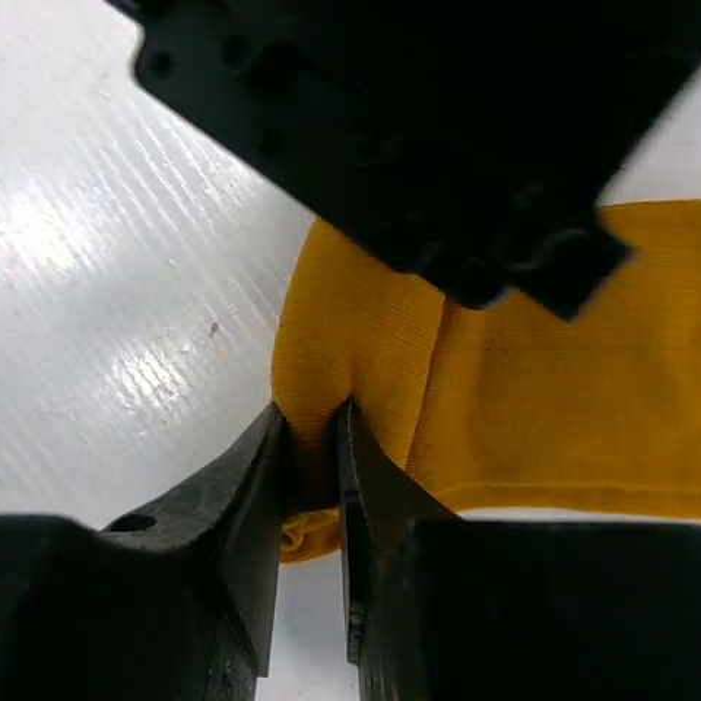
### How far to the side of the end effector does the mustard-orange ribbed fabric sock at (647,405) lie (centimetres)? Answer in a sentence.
Taken left-right from the claw, the mustard-orange ribbed fabric sock at (647,405) is located 9.4cm to the right.

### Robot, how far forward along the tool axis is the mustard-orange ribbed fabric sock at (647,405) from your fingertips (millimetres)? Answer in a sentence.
In the gripper's forward direction, the gap from the tips to the mustard-orange ribbed fabric sock at (647,405) measures 10mm.

